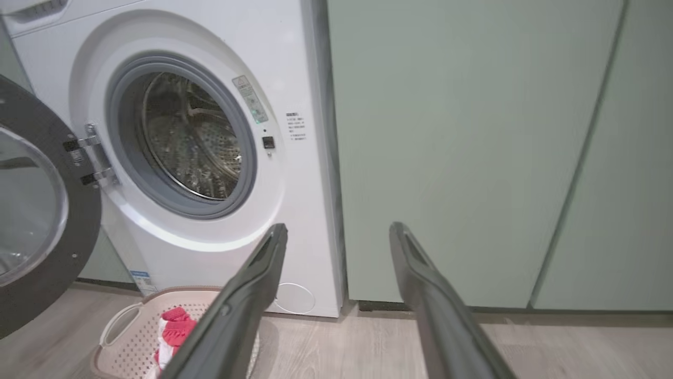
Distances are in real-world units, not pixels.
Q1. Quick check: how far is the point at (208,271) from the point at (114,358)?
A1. It comes to 25.4 cm.

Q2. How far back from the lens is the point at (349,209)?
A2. The depth is 53.5 cm.

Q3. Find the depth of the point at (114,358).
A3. About 52.3 cm.

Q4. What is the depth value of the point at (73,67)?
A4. Around 47.2 cm.

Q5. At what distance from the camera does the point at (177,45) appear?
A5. Maybe 43.8 cm.

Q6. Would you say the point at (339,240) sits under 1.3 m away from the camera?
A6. Yes.

